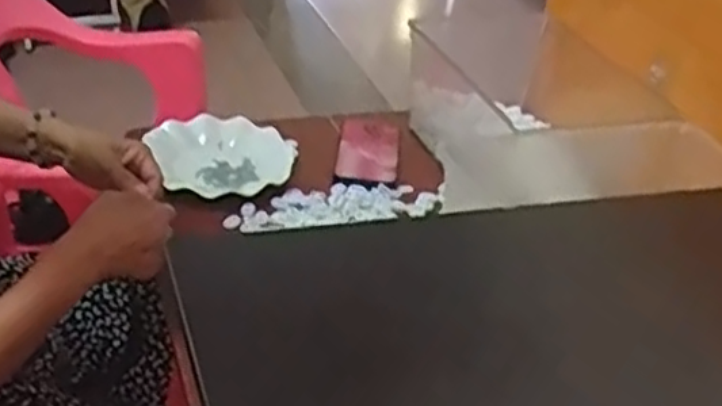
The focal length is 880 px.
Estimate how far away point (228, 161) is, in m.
1.086
